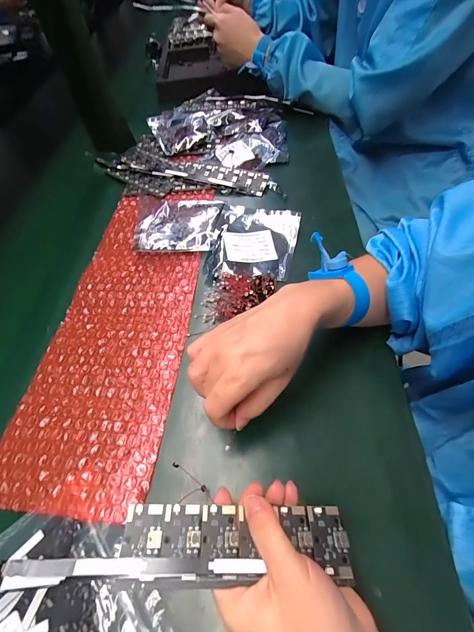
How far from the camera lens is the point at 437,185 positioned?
0.682 m

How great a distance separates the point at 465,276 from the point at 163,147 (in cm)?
48.7

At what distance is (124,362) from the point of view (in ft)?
0.992

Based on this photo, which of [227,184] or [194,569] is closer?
[194,569]

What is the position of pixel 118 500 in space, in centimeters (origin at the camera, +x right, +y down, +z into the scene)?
(-8.8, 13.7, 23.2)

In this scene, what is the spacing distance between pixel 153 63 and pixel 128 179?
56.7 centimetres

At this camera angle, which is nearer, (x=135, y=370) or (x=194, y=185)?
(x=135, y=370)

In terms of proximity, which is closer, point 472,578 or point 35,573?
point 35,573

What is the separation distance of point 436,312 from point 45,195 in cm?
61.1

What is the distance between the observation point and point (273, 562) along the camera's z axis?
0.160m

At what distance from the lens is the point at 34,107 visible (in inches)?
42.83

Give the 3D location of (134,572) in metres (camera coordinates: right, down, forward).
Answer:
(-0.055, 0.138, 0.168)

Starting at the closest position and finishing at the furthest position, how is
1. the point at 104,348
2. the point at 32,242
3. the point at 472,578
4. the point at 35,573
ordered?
the point at 35,573 → the point at 472,578 → the point at 104,348 → the point at 32,242

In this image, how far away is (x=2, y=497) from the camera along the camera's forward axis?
24.1 centimetres

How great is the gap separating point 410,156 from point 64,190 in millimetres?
693

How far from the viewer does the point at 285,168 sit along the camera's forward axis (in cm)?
47.0

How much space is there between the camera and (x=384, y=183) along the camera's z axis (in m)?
0.702

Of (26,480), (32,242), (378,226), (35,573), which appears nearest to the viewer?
(35,573)

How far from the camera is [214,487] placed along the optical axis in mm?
240

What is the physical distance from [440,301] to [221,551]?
215mm

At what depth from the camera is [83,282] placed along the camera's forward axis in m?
0.366

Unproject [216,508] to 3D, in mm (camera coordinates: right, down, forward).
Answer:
(-13, 120, 195)

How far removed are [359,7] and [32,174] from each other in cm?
128.8
